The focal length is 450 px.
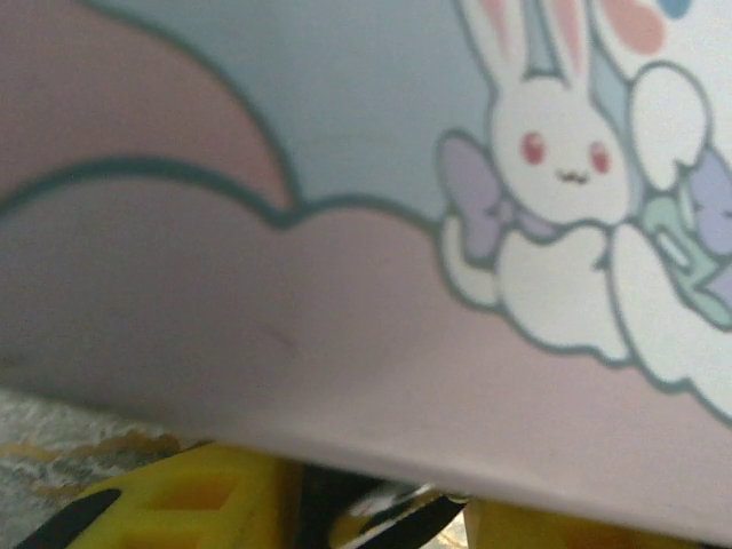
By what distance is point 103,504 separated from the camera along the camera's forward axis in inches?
2.38

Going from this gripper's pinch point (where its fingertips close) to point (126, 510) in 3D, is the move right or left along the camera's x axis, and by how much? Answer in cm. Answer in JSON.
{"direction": "left", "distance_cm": 3.4}

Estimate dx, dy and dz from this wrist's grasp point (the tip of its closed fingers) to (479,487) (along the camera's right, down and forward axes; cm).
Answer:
(1.0, -1.3, -4.6)

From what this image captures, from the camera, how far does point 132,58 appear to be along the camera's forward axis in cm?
4.0

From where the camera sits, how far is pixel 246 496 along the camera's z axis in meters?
0.06

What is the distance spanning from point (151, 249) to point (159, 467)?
4.6 centimetres

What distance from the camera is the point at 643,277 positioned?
0.171 ft

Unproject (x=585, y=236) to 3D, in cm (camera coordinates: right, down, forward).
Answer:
(2.4, -0.4, 5.0)

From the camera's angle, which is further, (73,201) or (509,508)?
(509,508)

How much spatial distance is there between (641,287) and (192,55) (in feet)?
0.18

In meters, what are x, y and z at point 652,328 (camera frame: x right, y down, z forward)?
(0.032, 0.006, 0.051)

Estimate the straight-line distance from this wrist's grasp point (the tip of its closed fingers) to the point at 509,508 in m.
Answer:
0.04

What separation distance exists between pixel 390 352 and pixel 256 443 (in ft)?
0.05

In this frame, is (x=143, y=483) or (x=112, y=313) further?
(x=143, y=483)

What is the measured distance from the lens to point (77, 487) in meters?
0.08

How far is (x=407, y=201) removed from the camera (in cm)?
4.5

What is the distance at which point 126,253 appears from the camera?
0.04 meters

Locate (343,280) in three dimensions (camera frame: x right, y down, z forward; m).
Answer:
(-0.003, 0.001, 0.042)

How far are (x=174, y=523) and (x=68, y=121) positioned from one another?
50mm

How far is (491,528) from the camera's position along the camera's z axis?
6.3cm

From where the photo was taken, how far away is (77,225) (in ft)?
0.13
